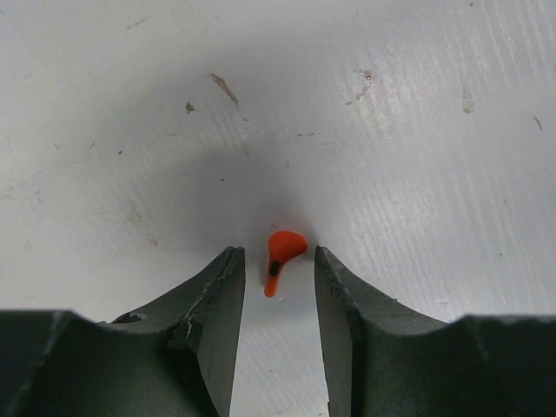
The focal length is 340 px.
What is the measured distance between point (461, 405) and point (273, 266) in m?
0.121

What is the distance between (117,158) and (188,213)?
37 millimetres

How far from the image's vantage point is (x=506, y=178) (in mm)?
143

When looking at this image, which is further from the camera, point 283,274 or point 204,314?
point 283,274

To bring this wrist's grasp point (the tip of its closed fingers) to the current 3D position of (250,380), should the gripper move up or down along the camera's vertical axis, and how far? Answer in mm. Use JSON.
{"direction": "down", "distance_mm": 67}

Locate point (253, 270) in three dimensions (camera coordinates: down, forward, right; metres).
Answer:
(0.027, 0.156, -0.011)

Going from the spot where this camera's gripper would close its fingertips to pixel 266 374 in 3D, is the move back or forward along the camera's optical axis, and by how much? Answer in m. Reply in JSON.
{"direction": "forward", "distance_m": 0.021}

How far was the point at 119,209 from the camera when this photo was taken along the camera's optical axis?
0.149m

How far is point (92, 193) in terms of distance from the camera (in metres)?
0.148

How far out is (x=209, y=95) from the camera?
0.136 meters

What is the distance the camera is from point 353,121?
0.453ft

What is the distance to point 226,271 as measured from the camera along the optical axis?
0.109m

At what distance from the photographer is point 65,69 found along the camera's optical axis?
13.5 centimetres

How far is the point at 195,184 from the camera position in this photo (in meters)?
0.146

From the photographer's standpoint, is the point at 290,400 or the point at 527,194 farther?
the point at 290,400

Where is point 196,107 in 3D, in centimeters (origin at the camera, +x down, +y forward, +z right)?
(-4.2, 13.8, -3.3)

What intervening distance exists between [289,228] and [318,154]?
0.112 feet

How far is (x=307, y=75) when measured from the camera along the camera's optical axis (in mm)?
134

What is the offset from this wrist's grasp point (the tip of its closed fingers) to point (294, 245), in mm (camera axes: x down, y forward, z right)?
(-3, 1, 7)

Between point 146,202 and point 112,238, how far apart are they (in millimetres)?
24

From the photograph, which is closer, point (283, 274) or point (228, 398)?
point (228, 398)

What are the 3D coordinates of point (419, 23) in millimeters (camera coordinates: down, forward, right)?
(-72, 128, 54)

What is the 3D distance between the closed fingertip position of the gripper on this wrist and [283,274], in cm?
1.2

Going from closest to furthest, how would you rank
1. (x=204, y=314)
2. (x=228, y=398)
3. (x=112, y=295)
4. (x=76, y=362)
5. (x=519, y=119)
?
(x=76, y=362), (x=204, y=314), (x=228, y=398), (x=519, y=119), (x=112, y=295)

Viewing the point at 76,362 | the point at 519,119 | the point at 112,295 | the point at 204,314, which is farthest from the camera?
the point at 112,295

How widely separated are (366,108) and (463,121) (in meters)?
0.040

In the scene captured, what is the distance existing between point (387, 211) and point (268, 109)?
0.066 meters
